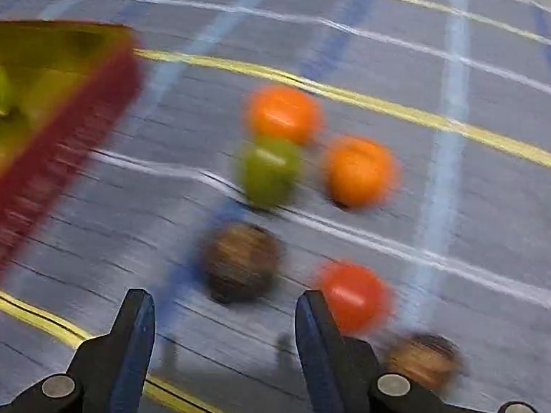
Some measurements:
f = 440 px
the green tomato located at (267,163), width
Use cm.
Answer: approximately 3.0 centimetres
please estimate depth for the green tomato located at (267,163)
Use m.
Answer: approximately 0.207 metres
